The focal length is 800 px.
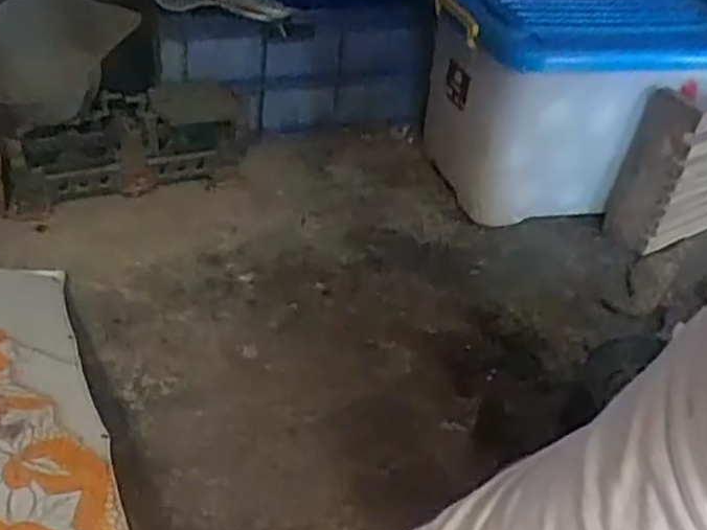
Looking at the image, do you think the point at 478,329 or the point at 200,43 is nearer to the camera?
the point at 478,329

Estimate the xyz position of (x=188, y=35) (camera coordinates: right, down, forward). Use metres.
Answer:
(-0.309, -0.430, 1.483)

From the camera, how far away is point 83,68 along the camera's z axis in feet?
4.371

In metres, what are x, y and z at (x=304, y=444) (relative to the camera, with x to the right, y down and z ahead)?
(-0.066, 0.242, 1.064)

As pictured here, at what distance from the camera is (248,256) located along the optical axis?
54.22 inches

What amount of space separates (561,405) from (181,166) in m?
0.835

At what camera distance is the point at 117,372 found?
1115 mm

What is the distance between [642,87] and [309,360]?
0.729 metres

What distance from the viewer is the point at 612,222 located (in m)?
1.487

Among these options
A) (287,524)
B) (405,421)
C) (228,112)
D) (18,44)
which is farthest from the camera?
(228,112)

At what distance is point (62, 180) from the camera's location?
1411 mm

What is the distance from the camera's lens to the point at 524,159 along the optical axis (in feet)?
4.836

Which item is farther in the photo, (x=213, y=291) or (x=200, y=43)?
(x=200, y=43)

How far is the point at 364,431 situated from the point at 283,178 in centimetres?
65.9

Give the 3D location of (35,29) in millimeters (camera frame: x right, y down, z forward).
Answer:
(-499, -369, 1220)

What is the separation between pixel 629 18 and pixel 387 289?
0.637m

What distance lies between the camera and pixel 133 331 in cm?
117.5

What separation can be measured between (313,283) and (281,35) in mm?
541

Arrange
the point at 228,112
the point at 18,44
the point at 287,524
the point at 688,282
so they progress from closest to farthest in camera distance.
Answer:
the point at 287,524
the point at 18,44
the point at 688,282
the point at 228,112

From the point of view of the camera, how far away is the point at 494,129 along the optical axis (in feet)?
4.807

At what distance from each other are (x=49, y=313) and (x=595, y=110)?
0.958 metres

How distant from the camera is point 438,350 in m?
1.241
